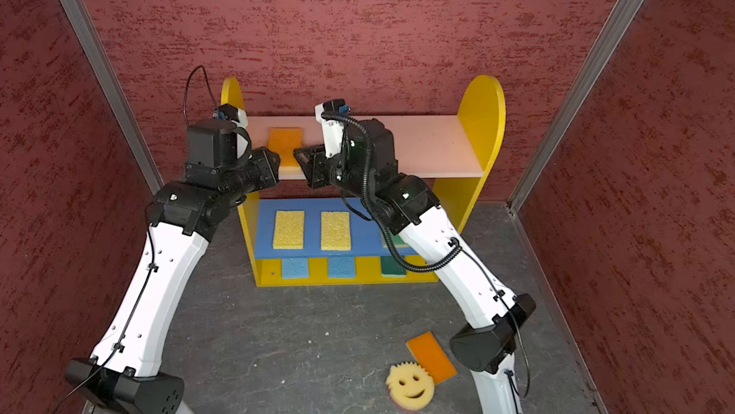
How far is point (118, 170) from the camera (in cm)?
100.9
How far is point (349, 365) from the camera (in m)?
0.890
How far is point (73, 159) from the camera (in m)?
0.830
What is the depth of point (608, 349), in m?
0.870
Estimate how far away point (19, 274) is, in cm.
67.8
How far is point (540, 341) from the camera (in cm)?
93.4
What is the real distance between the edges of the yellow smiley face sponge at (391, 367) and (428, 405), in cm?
10.8
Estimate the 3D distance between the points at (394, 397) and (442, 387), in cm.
12.4
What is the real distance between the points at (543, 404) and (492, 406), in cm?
31.9
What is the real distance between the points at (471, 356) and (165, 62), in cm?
94.2
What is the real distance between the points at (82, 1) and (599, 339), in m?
1.431
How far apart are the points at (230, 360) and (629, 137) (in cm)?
105.0
